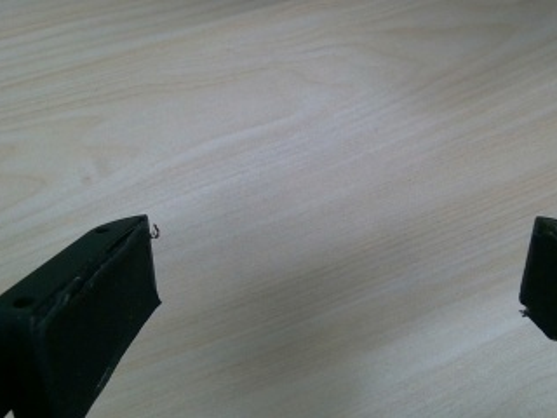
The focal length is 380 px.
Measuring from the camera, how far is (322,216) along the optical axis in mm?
163

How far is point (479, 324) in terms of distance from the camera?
0.149m

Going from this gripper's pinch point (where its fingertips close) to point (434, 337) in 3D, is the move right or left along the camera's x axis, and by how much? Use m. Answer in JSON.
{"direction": "right", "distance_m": 0.046}

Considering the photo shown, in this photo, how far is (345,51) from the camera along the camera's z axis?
7.36 inches

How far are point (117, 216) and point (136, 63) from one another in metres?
0.076

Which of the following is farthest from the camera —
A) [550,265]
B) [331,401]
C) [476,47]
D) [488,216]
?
[476,47]

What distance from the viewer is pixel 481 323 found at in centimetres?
14.9

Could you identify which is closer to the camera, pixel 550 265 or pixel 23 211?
pixel 550 265

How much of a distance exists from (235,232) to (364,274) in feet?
0.186

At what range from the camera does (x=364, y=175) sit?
0.552ft

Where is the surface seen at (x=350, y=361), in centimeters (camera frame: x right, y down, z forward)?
(2.8, 6.0, 14.6)

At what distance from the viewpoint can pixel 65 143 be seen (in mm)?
175

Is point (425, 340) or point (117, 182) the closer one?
point (425, 340)

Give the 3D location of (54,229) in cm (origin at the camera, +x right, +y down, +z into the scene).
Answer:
(-9.3, 0.8, 16.4)

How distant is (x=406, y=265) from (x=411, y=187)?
0.117 ft

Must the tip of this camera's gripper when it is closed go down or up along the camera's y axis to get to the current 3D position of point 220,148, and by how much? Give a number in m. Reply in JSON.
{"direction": "up", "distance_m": 0.035}

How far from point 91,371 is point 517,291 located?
15.8 centimetres

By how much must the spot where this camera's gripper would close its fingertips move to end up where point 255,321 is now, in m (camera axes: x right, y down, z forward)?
(-0.026, 0.037, 0.038)

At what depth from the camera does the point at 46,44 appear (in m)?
0.190

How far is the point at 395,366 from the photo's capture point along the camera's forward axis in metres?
0.145

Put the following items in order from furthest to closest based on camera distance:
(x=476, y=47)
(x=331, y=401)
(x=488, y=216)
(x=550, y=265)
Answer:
(x=476, y=47) > (x=488, y=216) > (x=331, y=401) > (x=550, y=265)

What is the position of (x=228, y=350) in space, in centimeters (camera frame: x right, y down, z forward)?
(-1.9, 5.5, 14.8)

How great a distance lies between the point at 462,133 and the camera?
0.570 ft

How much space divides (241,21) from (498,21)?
136 mm

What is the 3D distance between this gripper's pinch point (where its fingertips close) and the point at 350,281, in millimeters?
49

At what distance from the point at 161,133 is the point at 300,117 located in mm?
64
